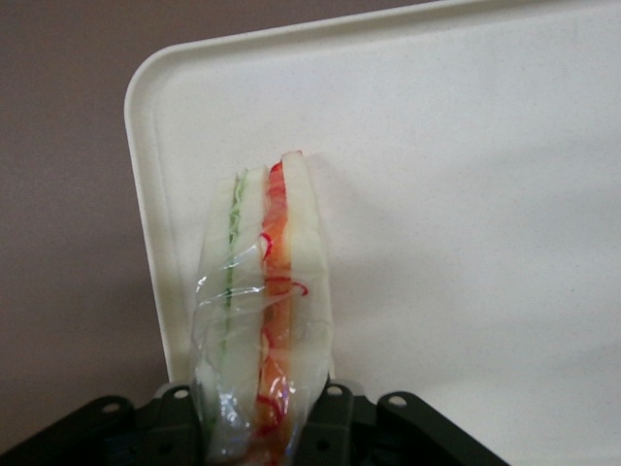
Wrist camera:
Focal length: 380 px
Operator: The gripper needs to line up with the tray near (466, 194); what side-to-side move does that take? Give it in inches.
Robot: Right: 3.7 in
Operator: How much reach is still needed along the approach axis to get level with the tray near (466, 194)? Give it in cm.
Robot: ~4.8 cm
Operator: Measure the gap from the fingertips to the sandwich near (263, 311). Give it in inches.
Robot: ~2.0 in
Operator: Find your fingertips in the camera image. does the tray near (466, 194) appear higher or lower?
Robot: Higher
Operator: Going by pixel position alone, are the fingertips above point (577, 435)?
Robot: Yes
